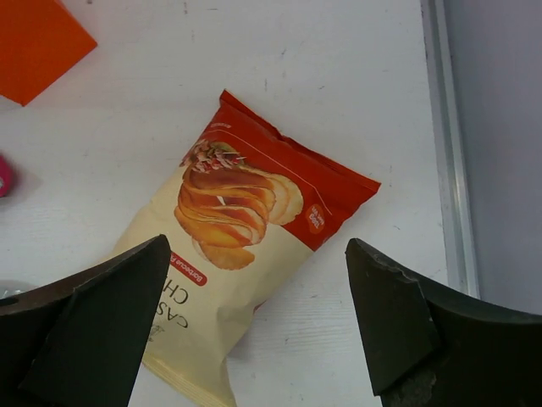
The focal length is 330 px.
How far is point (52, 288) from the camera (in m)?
0.088
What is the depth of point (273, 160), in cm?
29.7
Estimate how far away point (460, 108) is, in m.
0.382
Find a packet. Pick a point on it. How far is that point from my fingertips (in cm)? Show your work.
Where the fingertips would meet: pixel (257, 245), depth: about 14.9 cm
Packet: pixel (251, 201), depth: about 27.7 cm
Ahead = object depth - fingertip depth = 27.7 - 14.9 = 12.8 cm
Right of the fingertips: about -1.1 cm
Down from the fingertips: about -2.3 cm
Straight-line distance = sqrt(ahead^2 + right^2 + down^2) = sqrt(12.8^2 + (-1.1)^2 + (-2.3)^2) = 13.1 cm
